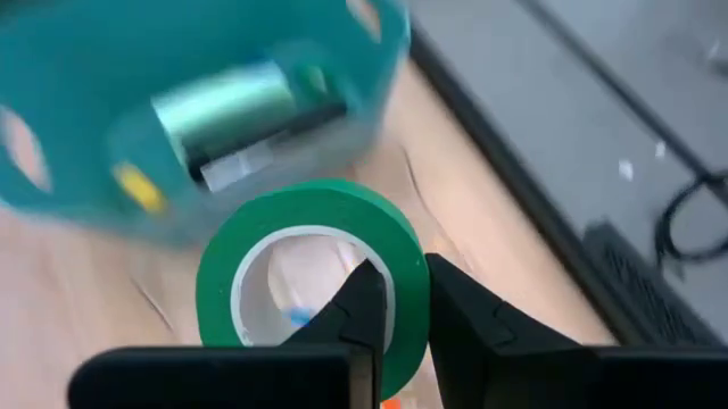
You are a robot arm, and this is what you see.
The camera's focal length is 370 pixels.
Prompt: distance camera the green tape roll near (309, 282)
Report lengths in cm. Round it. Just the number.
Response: 31

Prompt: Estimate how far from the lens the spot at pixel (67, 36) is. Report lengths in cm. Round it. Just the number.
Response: 28

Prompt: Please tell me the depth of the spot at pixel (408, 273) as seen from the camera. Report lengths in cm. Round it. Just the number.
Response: 9

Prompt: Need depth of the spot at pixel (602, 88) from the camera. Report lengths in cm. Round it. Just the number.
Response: 144

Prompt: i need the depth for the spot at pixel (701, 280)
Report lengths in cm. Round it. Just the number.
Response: 110

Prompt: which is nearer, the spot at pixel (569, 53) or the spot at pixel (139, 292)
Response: spot at pixel (139, 292)

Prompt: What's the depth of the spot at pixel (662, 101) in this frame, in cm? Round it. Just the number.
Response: 145

